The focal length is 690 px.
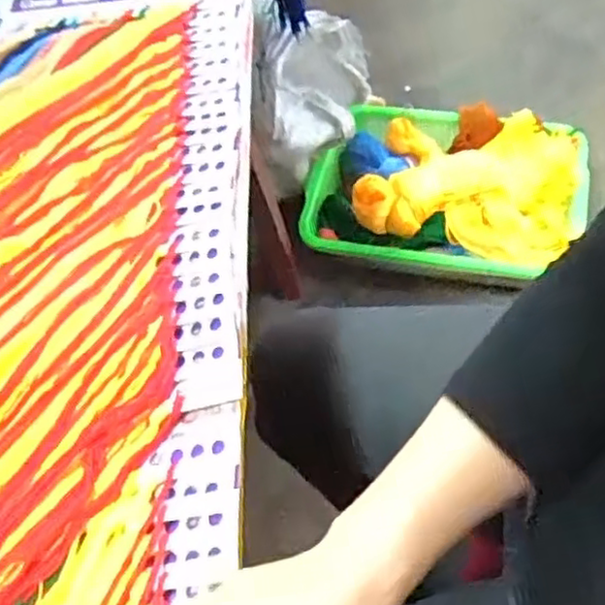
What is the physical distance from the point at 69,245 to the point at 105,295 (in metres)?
0.055

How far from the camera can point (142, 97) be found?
592mm

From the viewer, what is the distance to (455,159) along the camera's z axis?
1.157 metres

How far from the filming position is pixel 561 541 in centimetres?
37.6

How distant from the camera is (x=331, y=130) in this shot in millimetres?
1154

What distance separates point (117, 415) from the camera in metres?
0.461

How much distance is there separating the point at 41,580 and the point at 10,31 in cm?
51.3

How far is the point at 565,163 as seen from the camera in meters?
1.143

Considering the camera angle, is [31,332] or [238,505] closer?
[238,505]

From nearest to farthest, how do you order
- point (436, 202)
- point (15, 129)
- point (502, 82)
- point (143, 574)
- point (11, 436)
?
point (143, 574) → point (11, 436) → point (15, 129) → point (436, 202) → point (502, 82)

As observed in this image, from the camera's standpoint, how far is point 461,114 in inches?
48.34

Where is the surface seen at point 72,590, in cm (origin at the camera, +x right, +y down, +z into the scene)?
(-12.8, 16.2, 41.3)

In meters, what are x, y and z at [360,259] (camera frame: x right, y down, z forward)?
(0.099, -0.073, 1.164)

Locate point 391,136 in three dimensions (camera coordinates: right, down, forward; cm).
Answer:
(16.3, -30.4, 124.5)

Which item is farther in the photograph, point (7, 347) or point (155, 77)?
point (155, 77)

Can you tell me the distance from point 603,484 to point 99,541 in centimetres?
28.9

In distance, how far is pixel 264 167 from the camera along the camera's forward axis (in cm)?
113.7

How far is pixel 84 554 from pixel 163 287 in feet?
0.588

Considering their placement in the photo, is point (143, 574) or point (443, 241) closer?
point (143, 574)

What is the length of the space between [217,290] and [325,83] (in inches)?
35.64

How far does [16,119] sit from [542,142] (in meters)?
0.884

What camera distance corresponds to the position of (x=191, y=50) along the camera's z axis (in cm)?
62.5

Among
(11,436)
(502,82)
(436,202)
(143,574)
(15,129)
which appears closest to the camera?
(143,574)
